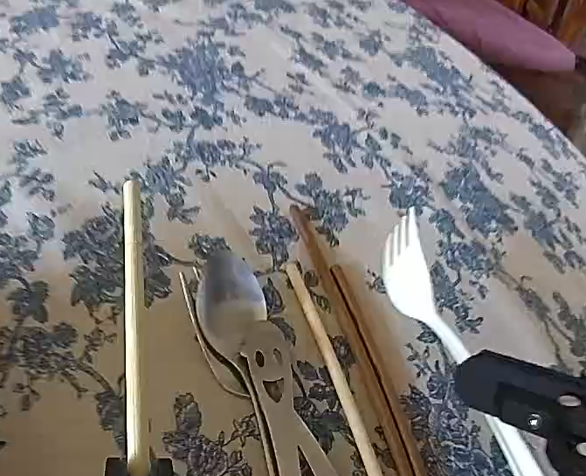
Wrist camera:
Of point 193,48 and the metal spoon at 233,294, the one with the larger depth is point 193,48.
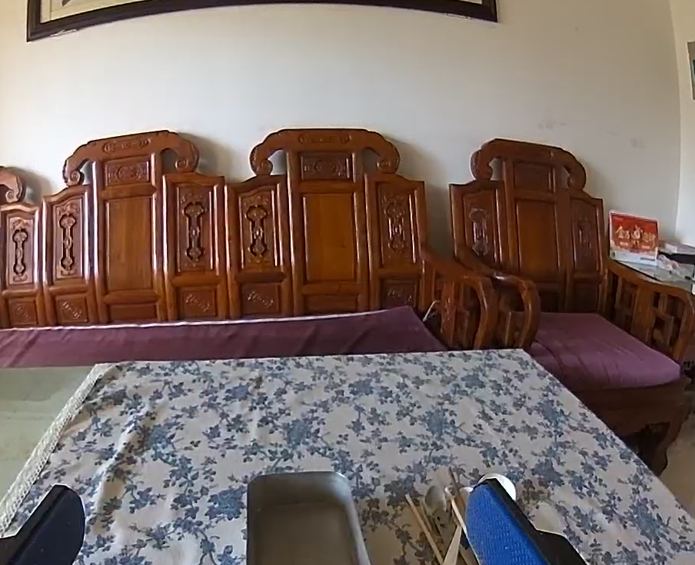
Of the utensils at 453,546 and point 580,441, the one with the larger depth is point 580,441.
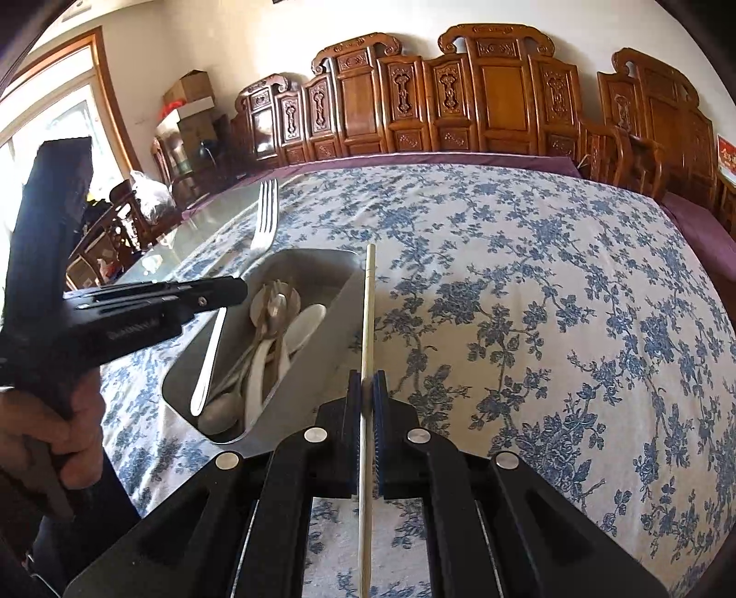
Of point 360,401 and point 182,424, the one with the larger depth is point 182,424.
